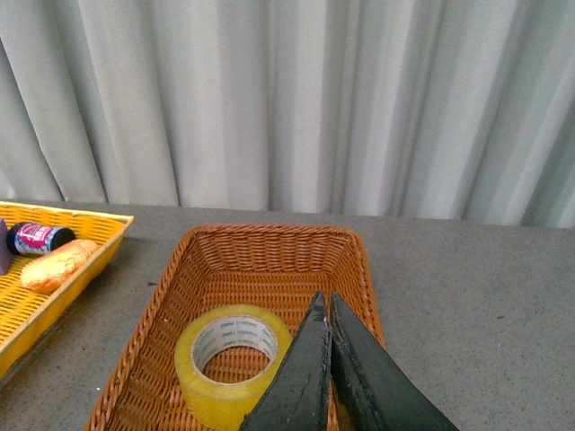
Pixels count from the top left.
Which of the brown wicker basket at 364,270 and the spot at 309,116 is at the greater distance from the camera?
=> The spot at 309,116.
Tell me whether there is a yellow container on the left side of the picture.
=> Yes, there is a yellow container on the left.
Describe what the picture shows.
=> A dark gripper points over a brown basket holding a yellow ring that looks like a roll of tape, with a yellow container of several items to the left on a grey surface and pale curtain-like panels behind.
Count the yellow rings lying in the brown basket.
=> One yellow ring.
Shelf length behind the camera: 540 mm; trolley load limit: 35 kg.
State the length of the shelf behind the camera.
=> The shelf behind the camera is 540 mm long.
How far into the scene is the tape at 232,362, counting from the camera?
=> 38.2 centimetres.
